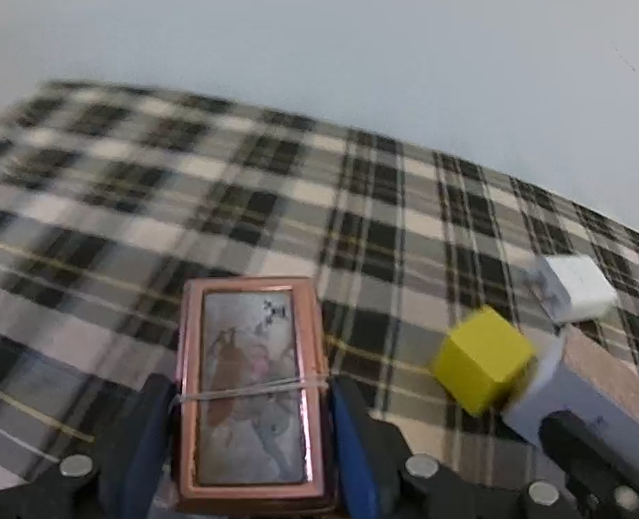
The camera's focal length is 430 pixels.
### What's the depth to the surface at [367, 464]? Round it.
Close to 0.08 m.

### Order the surface at [604, 332] and the surface at [121, 348] by distance to the camera: which is closest?
Going with the surface at [121, 348].

### Report the depth value at the surface at [220, 511]. Round it.
Close to 0.09 m.

### Is the surface at [11, 140] in excess of 0.19 m from the lens? Answer yes or no.
Yes

### depth of the surface at [157, 515]
Round it.
About 0.11 m.

### Estimate, in the real 3D scene, the distance from the surface at [11, 140] to the surface at [367, 464]. Round it.
Around 0.32 m.

### depth of the surface at [542, 496]
Round it.
0.07 m or so.

